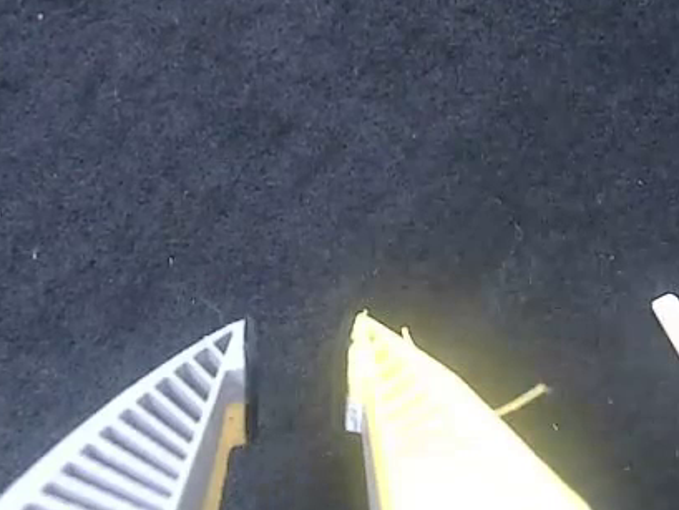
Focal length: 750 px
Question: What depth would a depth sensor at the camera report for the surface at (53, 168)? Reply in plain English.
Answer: From the viewpoint of this photo, the surface at (53, 168) is 17.7 cm away.

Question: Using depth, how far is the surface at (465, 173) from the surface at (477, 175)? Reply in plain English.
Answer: The distance from the surface at (465, 173) to the surface at (477, 175) is 0.3 cm.

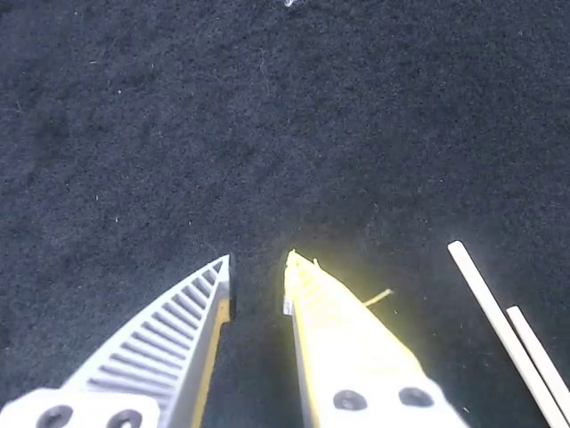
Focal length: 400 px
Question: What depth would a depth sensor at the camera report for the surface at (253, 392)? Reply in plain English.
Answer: From the viewpoint of this photo, the surface at (253, 392) is 16.0 cm away.

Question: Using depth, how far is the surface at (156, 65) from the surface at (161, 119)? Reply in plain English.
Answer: The distance from the surface at (156, 65) to the surface at (161, 119) is 2.8 cm.

